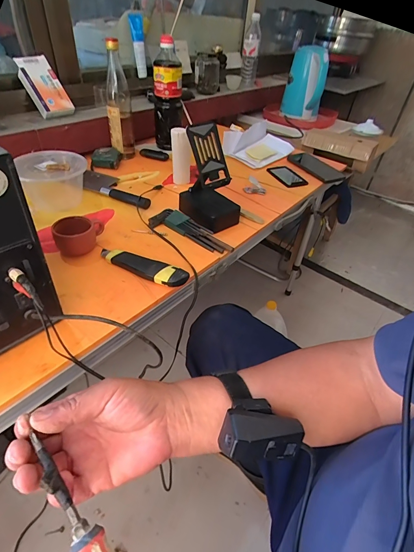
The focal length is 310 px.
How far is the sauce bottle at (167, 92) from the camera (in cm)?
84.1
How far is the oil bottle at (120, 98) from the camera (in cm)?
76.1
